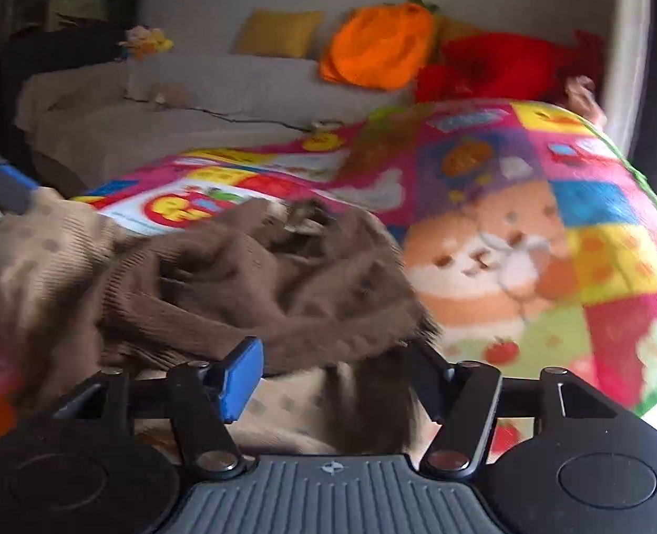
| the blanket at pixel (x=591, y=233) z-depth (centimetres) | 33 |
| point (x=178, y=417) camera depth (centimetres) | 7 |
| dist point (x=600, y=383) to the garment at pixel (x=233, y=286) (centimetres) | 27 |
